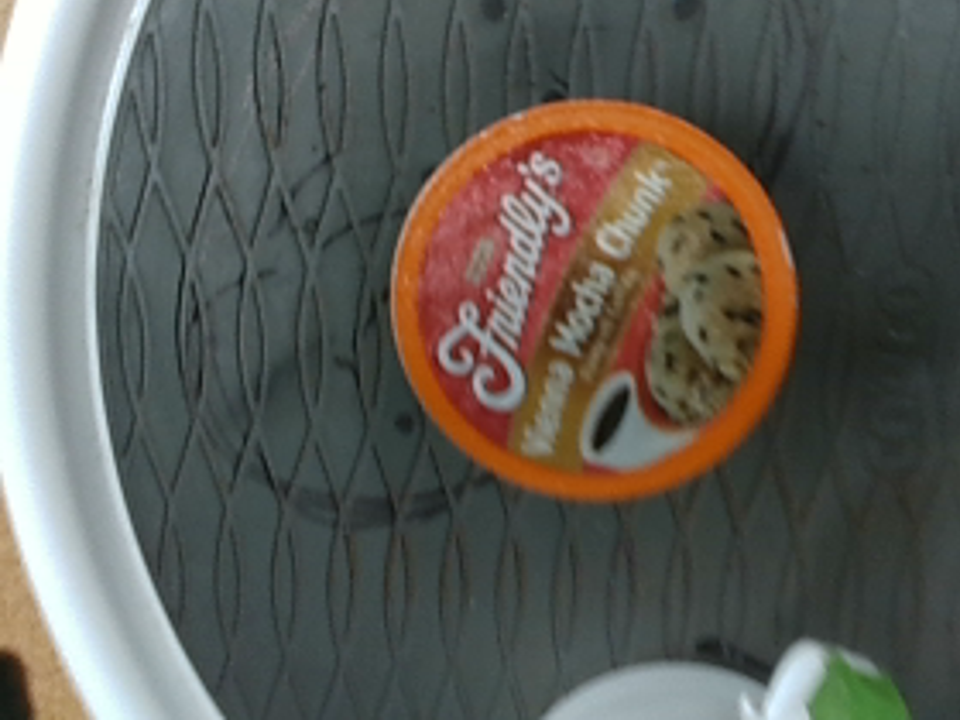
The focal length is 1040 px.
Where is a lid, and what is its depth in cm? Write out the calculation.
Pixel: (594, 282)
Endpoints: (396, 300), (797, 300)
Span in pixels = 797 − 396 = 401 px
Real span ≈ 5.0 cm
Depth = focal length × real span ÷ span in pixels = 1040 × 5.0 ÷ 401 = 13.0 cm
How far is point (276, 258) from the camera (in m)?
0.18
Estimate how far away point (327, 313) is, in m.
0.18
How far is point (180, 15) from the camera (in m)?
0.17
